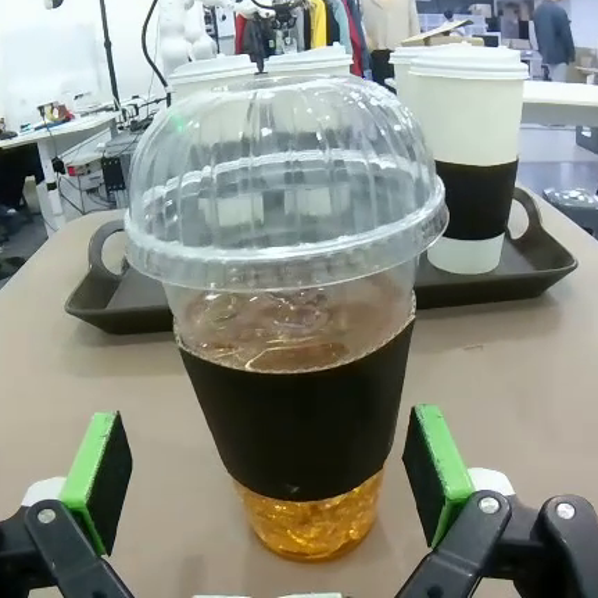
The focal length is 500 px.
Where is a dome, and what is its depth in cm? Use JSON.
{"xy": [274, 182], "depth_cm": 11.4}
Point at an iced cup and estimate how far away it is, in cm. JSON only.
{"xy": [282, 231], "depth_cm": 11.2}
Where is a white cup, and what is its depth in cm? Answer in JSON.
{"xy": [464, 95], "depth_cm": 30.6}
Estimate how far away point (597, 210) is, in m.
1.76
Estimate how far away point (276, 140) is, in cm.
11.5
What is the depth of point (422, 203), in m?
0.12
